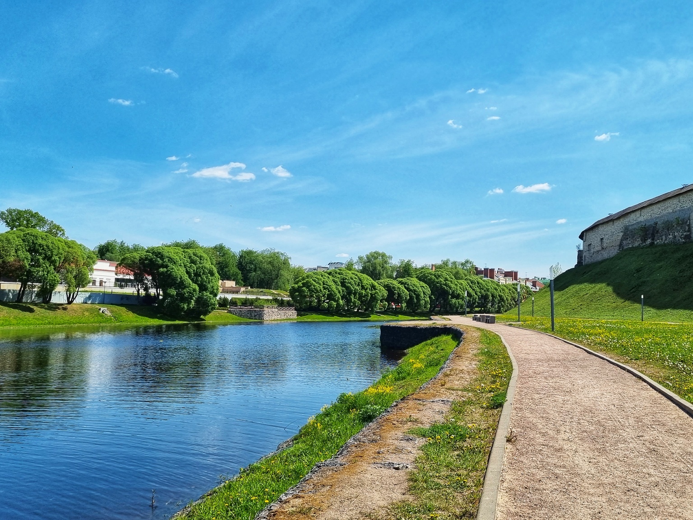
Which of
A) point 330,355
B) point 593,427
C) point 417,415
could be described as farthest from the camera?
point 330,355

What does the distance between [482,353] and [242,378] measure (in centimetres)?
1116

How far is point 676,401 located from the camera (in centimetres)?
1035

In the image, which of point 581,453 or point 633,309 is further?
point 633,309

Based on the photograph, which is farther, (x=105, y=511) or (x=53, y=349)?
(x=53, y=349)

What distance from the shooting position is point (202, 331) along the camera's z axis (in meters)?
55.5

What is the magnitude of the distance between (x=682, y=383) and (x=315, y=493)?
10188 millimetres

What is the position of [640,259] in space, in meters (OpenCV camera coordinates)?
(43.70, -0.08, 74.18)

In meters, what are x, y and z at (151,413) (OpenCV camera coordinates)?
(-6.31, 4.97, 16.88)

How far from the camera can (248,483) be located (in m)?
8.72

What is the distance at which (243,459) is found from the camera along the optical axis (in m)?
12.0

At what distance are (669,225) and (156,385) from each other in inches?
3189

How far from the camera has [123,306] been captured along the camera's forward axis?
72526 mm

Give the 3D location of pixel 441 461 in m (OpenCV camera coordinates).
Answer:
(1.37, 2.88, 7.26)

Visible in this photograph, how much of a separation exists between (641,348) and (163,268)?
60.6m

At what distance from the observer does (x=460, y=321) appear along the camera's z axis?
164ft

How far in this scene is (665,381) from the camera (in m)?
12.6

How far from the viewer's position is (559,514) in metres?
5.27

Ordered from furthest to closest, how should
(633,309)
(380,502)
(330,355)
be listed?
1. (633,309)
2. (330,355)
3. (380,502)

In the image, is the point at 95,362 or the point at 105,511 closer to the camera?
the point at 105,511

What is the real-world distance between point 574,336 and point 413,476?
2231 centimetres

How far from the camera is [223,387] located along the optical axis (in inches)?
855

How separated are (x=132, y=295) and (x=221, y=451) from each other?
7067cm
